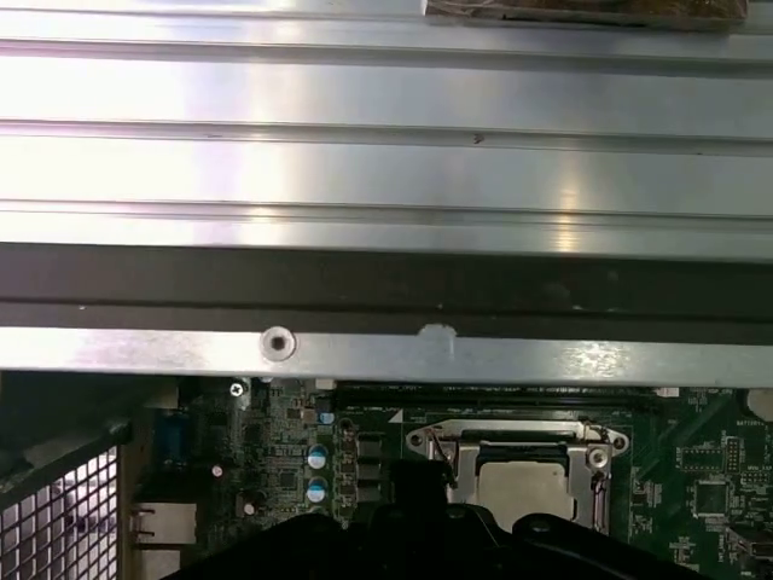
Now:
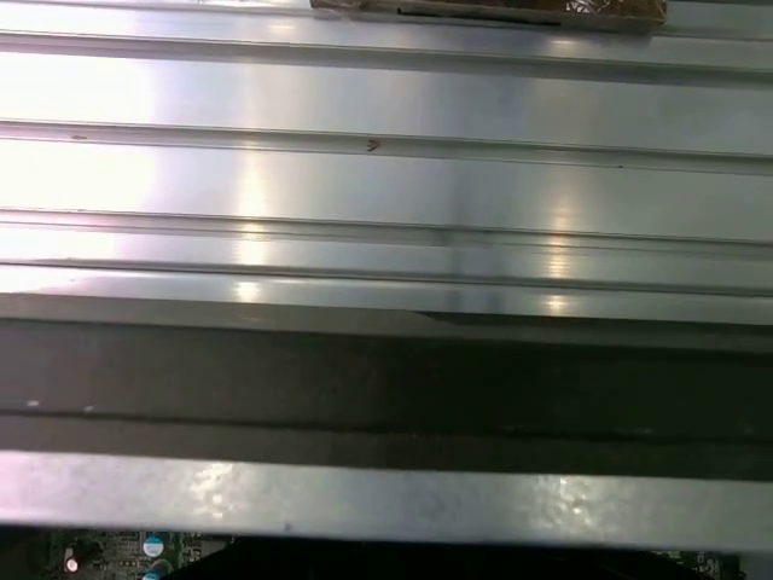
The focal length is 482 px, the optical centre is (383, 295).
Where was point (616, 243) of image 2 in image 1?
[694, 221]
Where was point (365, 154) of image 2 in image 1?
[472, 146]
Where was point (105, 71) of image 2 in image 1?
[243, 76]
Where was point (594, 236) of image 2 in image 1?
[677, 216]
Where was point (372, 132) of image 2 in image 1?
[483, 126]
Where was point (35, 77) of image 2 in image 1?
[181, 83]
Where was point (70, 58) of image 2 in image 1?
[212, 65]
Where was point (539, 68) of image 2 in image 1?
[628, 66]
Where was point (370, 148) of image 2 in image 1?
[476, 141]
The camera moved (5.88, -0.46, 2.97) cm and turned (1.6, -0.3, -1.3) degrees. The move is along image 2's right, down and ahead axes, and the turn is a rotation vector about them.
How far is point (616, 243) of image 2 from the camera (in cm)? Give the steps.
Match in image 1: (694, 221)
Lens distortion: small
Corrected for the turn = (694, 221) rotated by (-1.6, 0.3, 1.3) degrees = (698, 242)
Shift in x = 698 - 616 = 82 px
Pixels from centre = 698 - 383 = 315 px
Depth = (focal length * move right - pixels from centre * move ahead) / shift = (482 * 5.88 - 315 * 2.97) / 82 = (2834.16 - 935.55) / 82 = 1898.61 / 82 = 23.2 cm
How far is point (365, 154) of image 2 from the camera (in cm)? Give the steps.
Match in image 1: (472, 146)
Lens distortion: small
Corrected for the turn = (472, 146) rotated by (-1.6, 0.3, 1.3) degrees = (477, 163)
Shift in x = 477 - 365 = 112 px
Pixels from centre = 477 - 383 = 94 px
Depth = (focal length * move right - pixels from centre * move ahead) / shift = (482 * 5.88 - 94 * 2.97) / 112 = (2834.16 - 279.18) / 112 = 2554.98 / 112 = 22.8 cm
